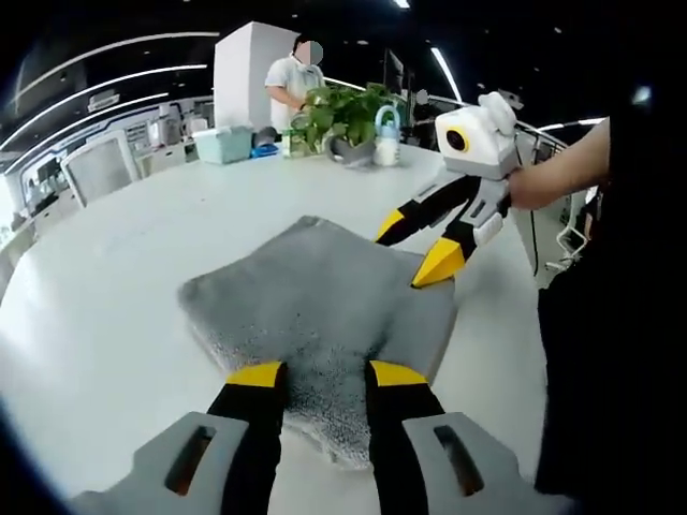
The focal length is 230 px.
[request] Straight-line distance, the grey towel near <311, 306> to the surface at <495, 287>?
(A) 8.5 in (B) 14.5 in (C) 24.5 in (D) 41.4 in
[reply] A
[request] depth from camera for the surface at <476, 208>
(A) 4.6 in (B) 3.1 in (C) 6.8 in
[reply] C
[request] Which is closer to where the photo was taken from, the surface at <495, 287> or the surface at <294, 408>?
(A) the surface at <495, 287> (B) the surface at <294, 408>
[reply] B
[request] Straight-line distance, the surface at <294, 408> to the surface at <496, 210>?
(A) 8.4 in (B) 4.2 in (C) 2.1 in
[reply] A
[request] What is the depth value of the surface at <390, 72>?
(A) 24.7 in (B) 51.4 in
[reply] B
